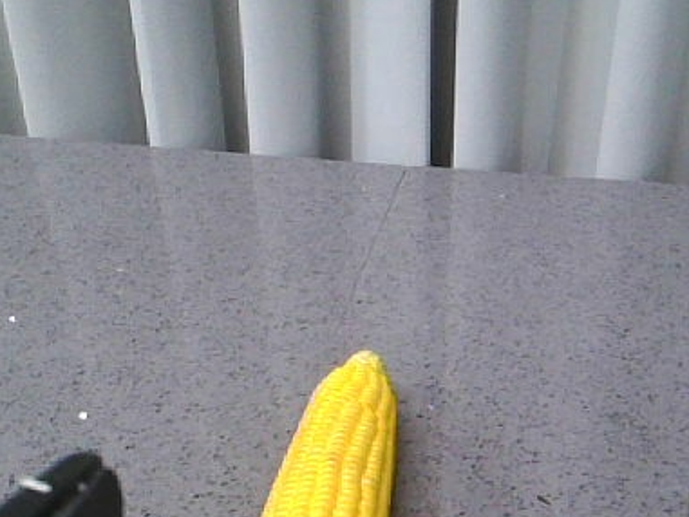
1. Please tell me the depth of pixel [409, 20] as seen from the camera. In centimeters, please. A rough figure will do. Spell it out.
sixty-nine centimetres
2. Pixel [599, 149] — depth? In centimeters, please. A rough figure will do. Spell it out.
seventy-one centimetres
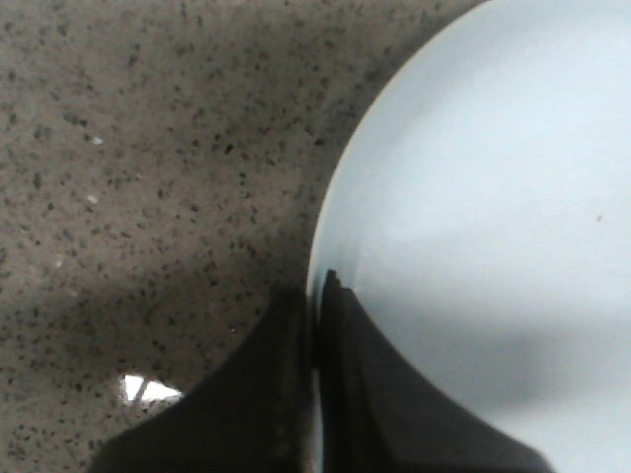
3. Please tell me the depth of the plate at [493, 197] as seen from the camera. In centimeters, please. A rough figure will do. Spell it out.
fourteen centimetres
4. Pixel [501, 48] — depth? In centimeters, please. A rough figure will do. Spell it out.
fourteen centimetres
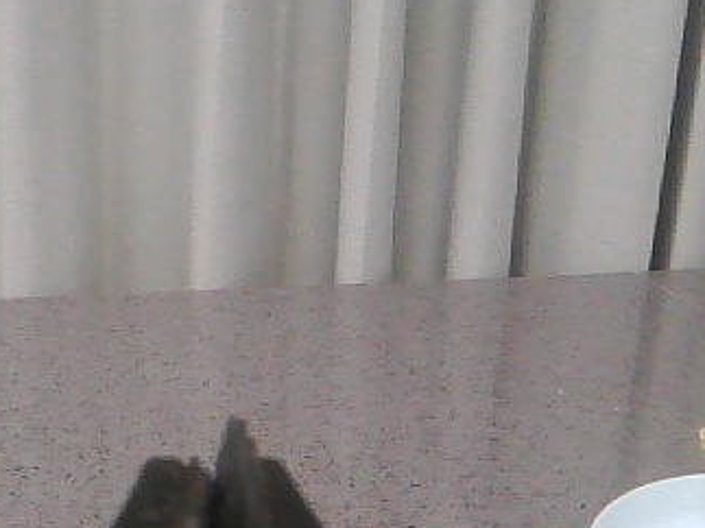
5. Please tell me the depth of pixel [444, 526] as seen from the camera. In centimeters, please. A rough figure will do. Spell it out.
forty-seven centimetres
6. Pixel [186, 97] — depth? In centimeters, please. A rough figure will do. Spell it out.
seventy-three centimetres
